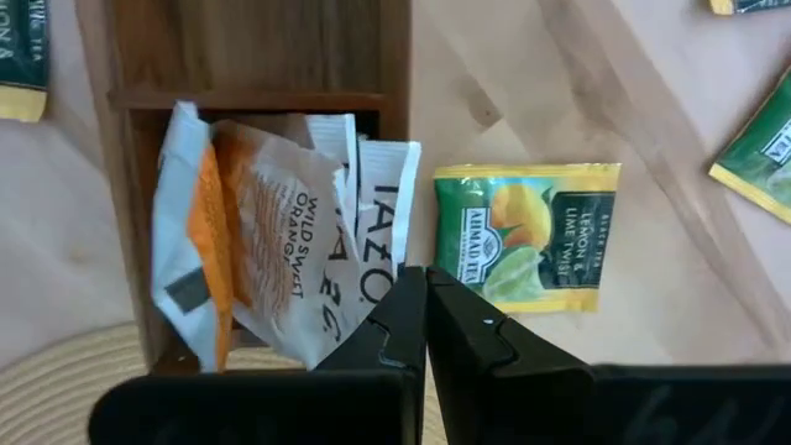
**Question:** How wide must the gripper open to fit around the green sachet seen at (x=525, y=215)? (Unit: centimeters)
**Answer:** 7.4

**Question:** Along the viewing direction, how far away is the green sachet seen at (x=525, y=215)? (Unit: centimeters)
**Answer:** 16.3

